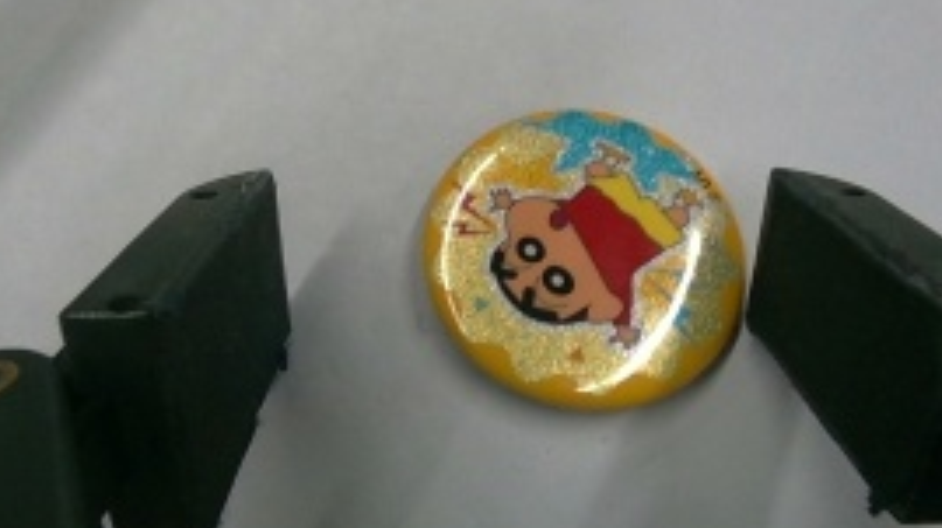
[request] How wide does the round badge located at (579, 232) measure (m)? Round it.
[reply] Looks like 0.04 metres.
